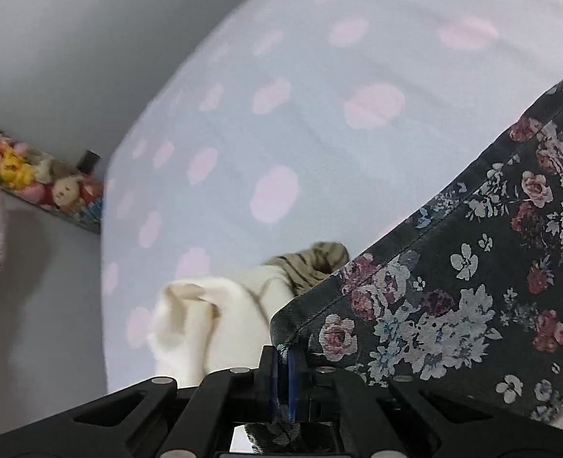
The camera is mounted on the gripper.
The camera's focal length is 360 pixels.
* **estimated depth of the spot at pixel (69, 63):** 1.24 m
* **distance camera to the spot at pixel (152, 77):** 1.43 m
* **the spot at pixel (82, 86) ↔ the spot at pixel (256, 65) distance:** 1.19 m
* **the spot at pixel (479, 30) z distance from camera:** 0.30 m
